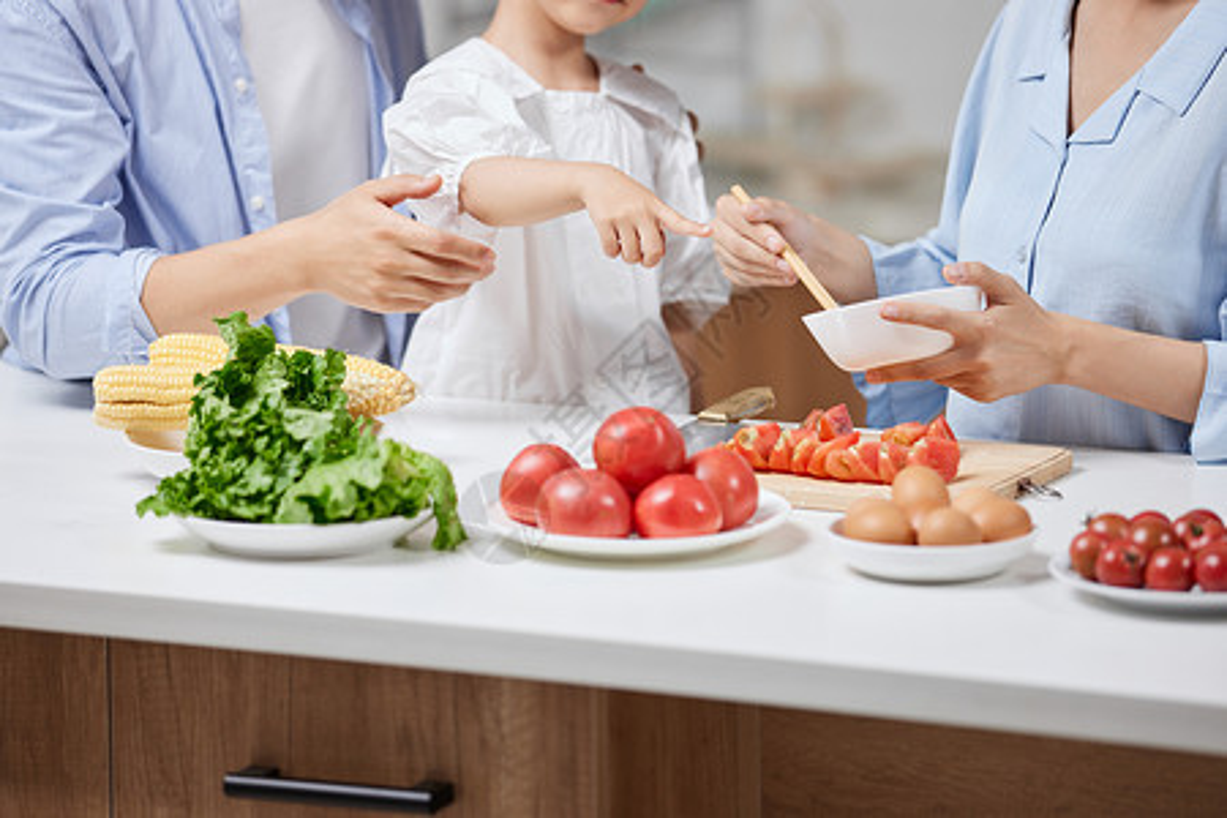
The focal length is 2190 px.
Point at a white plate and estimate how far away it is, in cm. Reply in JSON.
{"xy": [612, 546], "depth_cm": 161.5}
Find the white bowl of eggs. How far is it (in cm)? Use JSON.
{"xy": [931, 533], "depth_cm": 157.6}
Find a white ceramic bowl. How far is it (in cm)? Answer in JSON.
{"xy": [928, 557], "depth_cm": 156.2}
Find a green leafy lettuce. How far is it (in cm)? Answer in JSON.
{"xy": [295, 448], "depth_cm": 167.1}
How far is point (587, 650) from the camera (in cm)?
149.0
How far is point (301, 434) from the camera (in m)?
1.657
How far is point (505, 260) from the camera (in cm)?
252.4
